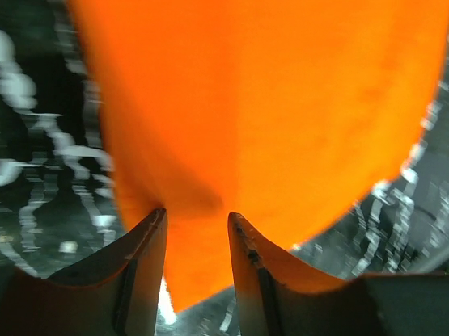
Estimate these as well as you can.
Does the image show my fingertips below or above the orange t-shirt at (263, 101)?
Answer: Below
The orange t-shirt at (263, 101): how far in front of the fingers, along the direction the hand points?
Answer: Around 44 millimeters
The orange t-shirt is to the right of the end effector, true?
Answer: Yes
